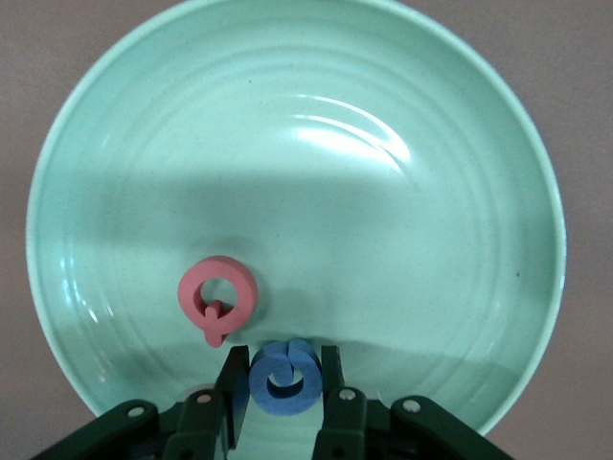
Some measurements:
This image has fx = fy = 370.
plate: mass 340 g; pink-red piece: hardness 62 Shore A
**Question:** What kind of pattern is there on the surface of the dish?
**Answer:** It has faint concentric rings and a few tiny dark specks.

**Question:** Give me the range from the camera to the surface at (227,371). Use inches. Number only.
**Answer:** 5.3

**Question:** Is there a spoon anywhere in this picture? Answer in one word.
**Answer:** No

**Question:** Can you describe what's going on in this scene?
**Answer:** A round, pale green plate sits on a brownish-grey surface, seen from above. A pink-red piece shaped like a letter Q lies on it, while a rounded blue piece is between the black gripper fingers at the bottom. Light reflects off the glossy plate.

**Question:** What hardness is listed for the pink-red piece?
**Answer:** 62 Shore A

**Question:** How far does the pale green plate seen at (432,241) lie from the point of view of this shot, in inches? Number only.
**Answer:** 6.0

**Question:** At what distance from the camera does the surface at (578,413) appear, in inches? Number only.
**Answer:** 6.5

